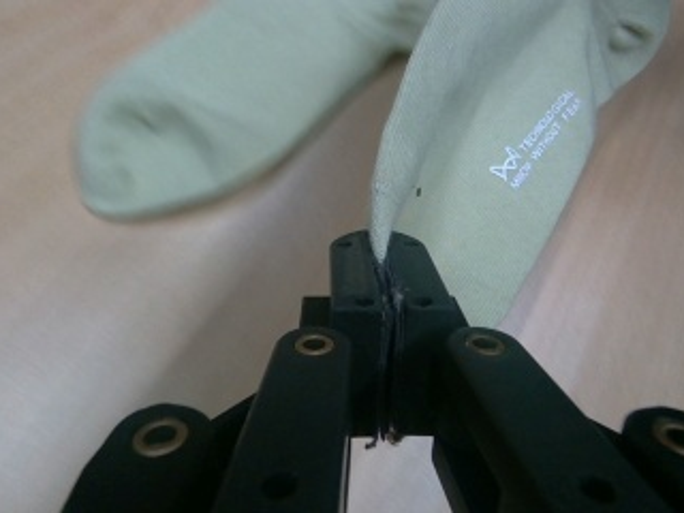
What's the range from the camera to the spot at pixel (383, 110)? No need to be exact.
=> About 8 in
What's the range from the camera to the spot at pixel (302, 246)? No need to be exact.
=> About 7 in
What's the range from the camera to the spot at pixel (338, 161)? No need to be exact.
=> About 8 in
